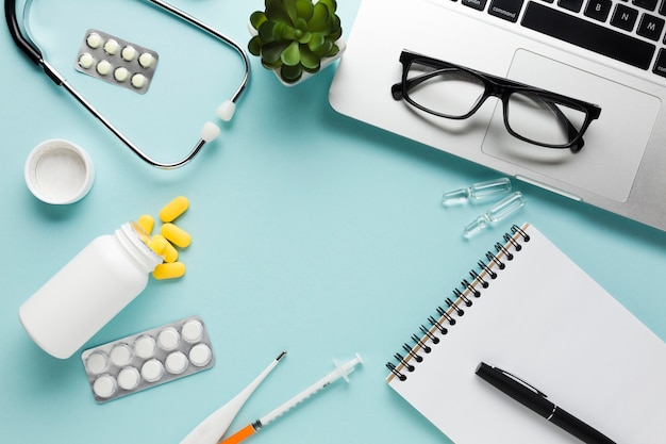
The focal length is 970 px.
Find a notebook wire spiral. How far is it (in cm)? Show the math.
Position in the image: (456, 305)
Edge pixels: (387, 381), (526, 225)
Span in the image = √((526 − 387)² + (381 − 225)²) = 209 px
Actual span ≈ 14.7 cm
Depth = focal length × actual span / span in the image = 970 × 14.7 / 209 = 68.2 cm
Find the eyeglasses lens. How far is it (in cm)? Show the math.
Position in the image: (544, 119)
Edge pixels: (505, 110), (580, 130)
Span in the image = √((580 − 505)² + (130 − 110)²) = 78 px
Actual span ≈ 5.3 cm
Depth = focal length × actual span / span in the image = 970 × 5.3 / 78 = 65.9 cm
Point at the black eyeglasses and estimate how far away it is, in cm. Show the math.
Position in the image: (514, 96)
Edge pixels: (403, 75), (586, 128)
Span in the image = √((586 − 403)² + (128 − 75)²) = 191 px
Actual span ≈ 13.0 cm
Depth = focal length × actual span / span in the image = 970 × 13.0 / 191 = 66.0 cm
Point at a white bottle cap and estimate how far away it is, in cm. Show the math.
Position in the image: (59, 171)
Edge pixels: (26, 164), (94, 180)
Span in the image = √((94 − 26)² + (180 − 164)²) = 70 px
Actual span ≈ 4.9 cm
Depth = focal length × actual span / span in the image = 970 × 4.9 / 70 = 67.9 cm
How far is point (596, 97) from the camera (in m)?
0.660
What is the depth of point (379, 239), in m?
0.686
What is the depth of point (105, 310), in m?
0.655
